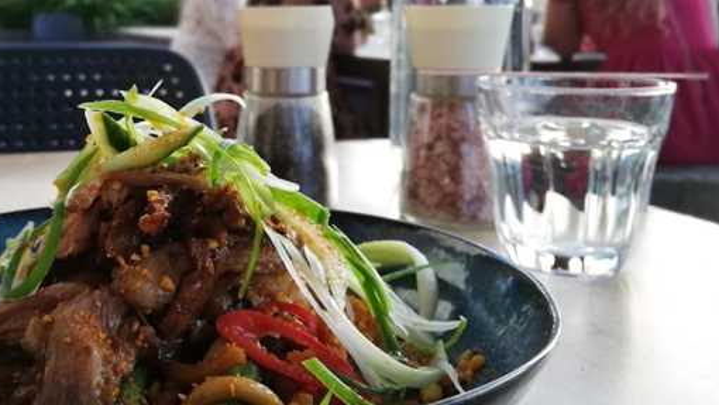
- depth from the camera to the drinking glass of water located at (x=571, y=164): 600 millimetres
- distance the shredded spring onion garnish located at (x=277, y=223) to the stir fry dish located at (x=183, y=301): 41 millimetres
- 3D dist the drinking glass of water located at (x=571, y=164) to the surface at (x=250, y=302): 239 millimetres
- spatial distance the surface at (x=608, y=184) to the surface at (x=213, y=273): 253 millimetres
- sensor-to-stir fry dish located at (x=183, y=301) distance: 411 millimetres
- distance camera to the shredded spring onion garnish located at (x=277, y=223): 430 millimetres
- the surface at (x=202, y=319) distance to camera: 415 millimetres
